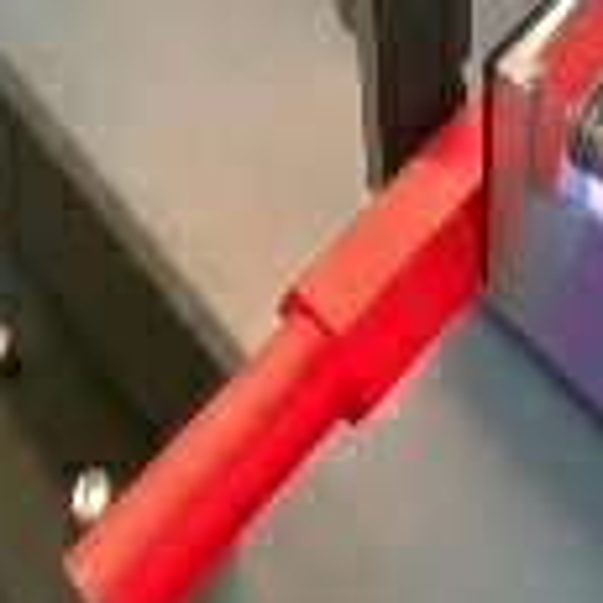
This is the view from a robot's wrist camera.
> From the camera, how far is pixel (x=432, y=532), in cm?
23.9
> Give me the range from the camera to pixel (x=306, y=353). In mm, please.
137
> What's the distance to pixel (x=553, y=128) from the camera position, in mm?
121
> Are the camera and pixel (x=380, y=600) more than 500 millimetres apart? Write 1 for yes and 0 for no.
0
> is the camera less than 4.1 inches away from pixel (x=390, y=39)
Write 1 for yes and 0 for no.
0
